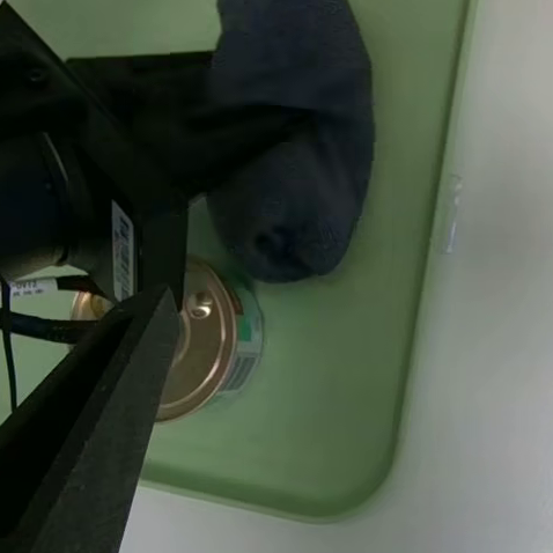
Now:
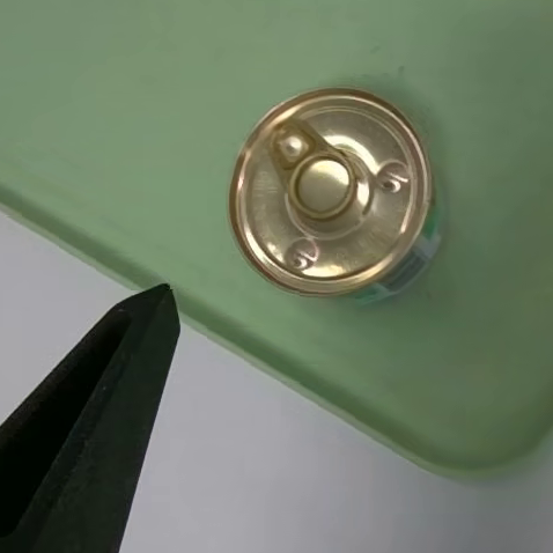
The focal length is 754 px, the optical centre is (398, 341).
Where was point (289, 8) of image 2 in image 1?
hidden
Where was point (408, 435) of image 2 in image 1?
[286, 500]
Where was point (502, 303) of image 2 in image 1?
[324, 371]
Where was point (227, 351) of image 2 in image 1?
hidden
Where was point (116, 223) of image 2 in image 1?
out of view
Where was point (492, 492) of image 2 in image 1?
[366, 522]
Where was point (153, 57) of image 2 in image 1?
out of view
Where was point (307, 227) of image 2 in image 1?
hidden
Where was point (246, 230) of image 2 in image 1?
hidden
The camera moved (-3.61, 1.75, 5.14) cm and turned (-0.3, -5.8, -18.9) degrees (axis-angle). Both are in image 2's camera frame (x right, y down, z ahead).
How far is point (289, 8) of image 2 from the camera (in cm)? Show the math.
Same point in image 1: hidden, so can't triangulate
Depth by eye ≈ 28.0 cm
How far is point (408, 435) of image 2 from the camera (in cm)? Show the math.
Same point in image 1: (286, 500)
Lens distortion: small
Without the rotation = (286, 500) rotated by (0.3, 5.8, 18.9) degrees = (318, 462)
Disparity in x = 318 - 408 = -90 px
Pixels from centre = 318 - 398 = -80 px
Depth = (focal length × move right - pixels from centre × move ahead) / disparity = (754 × (-3.61) - (-80) × 5.14) / (-90) = (-2721.94 - (-411.2)) / (-90) = -2310.74 / (-90) = 25.7 cm
